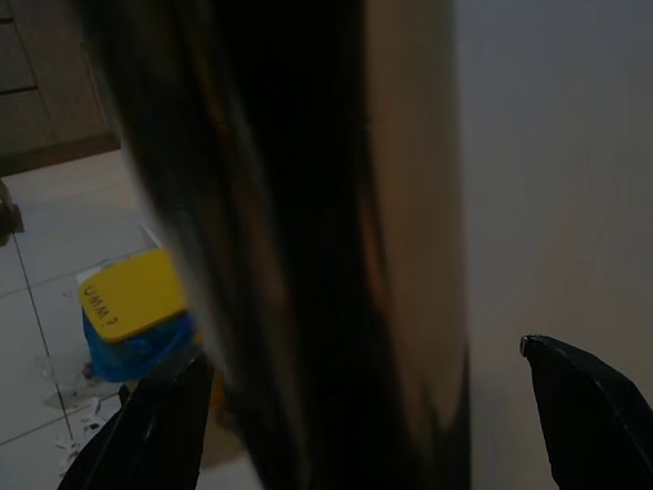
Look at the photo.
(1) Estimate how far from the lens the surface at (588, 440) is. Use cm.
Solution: 8.6
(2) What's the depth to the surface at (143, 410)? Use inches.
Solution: 3.3
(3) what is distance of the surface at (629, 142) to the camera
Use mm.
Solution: 268
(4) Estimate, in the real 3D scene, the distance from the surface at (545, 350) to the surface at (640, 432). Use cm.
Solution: 2.9
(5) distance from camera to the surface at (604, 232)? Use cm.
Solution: 29.3
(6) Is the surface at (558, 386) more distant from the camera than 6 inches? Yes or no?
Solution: No
